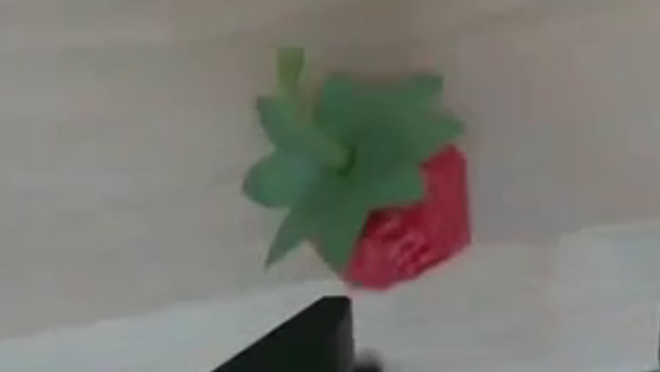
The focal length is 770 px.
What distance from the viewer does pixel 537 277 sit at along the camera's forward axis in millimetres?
164

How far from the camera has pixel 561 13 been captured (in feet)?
0.453

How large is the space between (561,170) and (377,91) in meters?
0.042

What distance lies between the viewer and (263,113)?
5.53 inches

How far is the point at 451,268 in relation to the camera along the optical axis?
16.3 centimetres

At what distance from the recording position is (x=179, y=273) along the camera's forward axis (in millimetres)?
165

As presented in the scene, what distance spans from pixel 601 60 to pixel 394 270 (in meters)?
0.057

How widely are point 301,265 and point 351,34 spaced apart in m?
0.050

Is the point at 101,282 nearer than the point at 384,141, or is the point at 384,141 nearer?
the point at 384,141

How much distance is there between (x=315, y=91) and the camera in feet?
0.476

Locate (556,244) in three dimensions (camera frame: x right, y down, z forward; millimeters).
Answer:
(48, 12, 160)

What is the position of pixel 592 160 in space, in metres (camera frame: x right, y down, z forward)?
(0.053, -0.005, 0.151)

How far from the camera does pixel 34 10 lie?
141 mm

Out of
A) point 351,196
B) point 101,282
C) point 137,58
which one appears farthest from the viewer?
point 101,282

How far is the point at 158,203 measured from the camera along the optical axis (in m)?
0.158

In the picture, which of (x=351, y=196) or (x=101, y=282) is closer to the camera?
(x=351, y=196)

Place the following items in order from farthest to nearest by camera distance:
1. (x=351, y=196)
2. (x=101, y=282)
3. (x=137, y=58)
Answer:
(x=101, y=282) → (x=137, y=58) → (x=351, y=196)

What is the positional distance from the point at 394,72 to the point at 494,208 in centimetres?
3.6

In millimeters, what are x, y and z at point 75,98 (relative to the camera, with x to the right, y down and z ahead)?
(-45, -16, 148)

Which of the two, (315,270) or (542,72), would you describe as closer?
(542,72)

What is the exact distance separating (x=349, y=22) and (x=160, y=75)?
0.116ft

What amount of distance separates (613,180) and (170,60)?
0.089 meters

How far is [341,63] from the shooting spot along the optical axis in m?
0.144
